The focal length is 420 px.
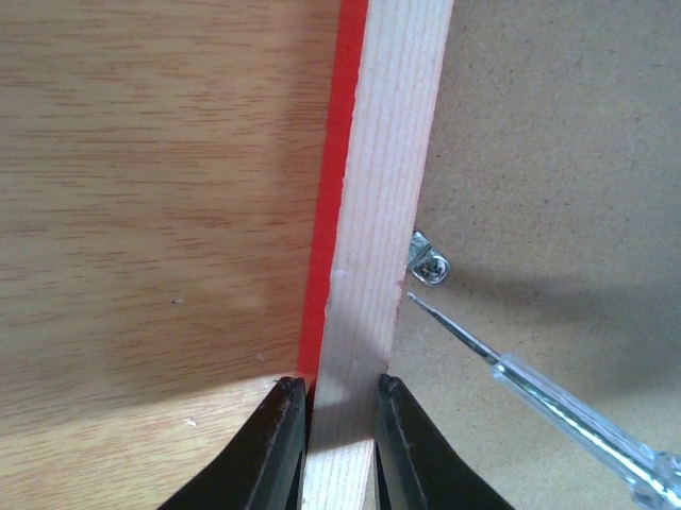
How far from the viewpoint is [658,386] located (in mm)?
150

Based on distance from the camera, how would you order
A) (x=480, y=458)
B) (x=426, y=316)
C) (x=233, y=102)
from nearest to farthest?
(x=233, y=102) → (x=426, y=316) → (x=480, y=458)

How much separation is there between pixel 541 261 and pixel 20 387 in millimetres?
131

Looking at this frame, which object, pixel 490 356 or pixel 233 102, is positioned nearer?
pixel 233 102

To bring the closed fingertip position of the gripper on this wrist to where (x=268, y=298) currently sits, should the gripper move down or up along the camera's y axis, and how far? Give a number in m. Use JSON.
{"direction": "up", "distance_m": 0.023}

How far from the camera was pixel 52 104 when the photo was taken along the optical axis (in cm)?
7.8

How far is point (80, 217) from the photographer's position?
85mm

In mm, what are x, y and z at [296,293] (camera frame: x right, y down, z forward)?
(-10, 10, 102)

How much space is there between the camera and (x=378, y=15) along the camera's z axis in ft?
0.235

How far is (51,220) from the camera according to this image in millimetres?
83

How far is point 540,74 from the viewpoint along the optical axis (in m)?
0.097

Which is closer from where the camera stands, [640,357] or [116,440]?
[116,440]

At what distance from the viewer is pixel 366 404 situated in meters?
0.091

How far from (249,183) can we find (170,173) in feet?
0.054

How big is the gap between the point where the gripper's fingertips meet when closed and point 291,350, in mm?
19

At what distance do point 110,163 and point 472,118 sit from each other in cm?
7.9

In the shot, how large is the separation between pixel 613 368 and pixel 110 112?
16.4 centimetres

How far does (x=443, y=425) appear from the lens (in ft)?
0.400

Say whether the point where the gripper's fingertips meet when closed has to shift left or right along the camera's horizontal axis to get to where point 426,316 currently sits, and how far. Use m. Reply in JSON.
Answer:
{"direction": "right", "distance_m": 0.022}

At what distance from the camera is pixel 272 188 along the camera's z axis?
94 mm

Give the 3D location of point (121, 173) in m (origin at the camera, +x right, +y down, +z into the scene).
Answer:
(-0.044, -0.016, 0.085)

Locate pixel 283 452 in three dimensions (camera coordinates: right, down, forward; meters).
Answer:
(-0.009, 0.034, 0.071)

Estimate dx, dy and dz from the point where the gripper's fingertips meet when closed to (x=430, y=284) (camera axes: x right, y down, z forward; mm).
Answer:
(23, -26, 10)

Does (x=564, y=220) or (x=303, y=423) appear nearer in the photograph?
(x=303, y=423)

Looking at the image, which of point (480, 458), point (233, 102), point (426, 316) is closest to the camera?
point (233, 102)

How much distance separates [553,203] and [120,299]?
0.358ft
